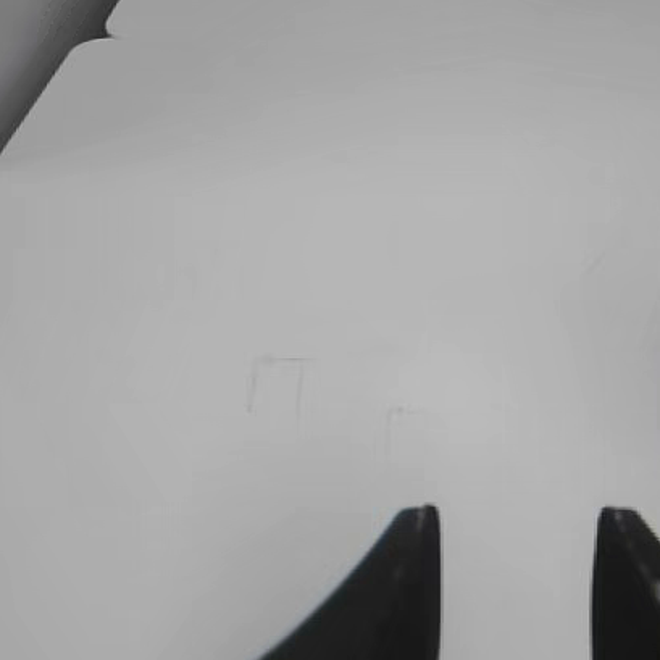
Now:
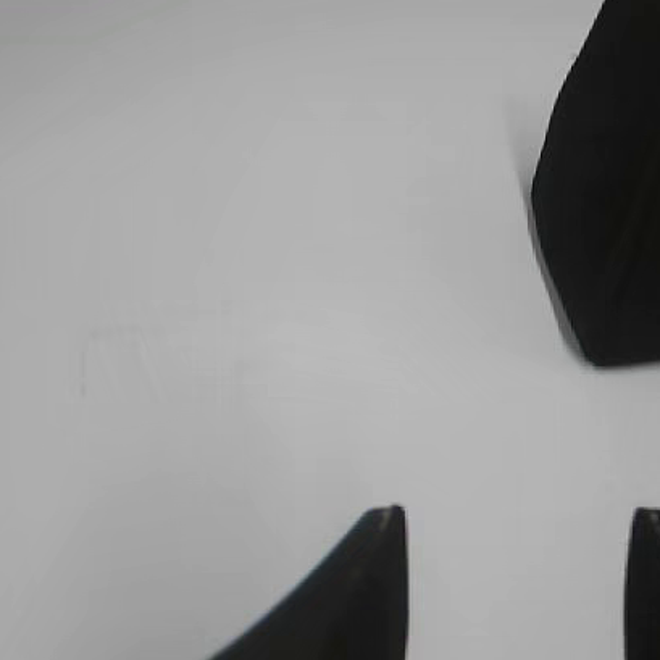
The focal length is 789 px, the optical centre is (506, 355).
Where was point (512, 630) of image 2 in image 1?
out of view
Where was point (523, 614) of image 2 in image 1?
out of view
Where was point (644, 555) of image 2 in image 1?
on the gripper
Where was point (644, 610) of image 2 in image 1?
on the gripper
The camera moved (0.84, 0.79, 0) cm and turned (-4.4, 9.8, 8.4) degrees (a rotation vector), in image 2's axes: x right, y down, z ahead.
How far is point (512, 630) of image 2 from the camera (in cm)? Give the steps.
In image 1: out of view, so can't triangulate
Depth: about 29.6 cm
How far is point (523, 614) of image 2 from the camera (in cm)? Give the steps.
In image 1: out of view, so can't triangulate
Depth: about 30.0 cm
